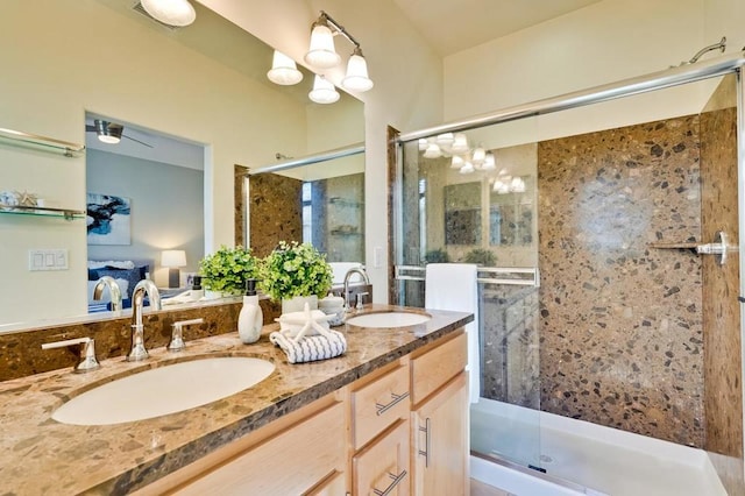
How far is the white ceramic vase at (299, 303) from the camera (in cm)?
126.7
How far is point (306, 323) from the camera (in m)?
1.019
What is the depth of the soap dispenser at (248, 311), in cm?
107.5
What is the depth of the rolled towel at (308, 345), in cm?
92.2
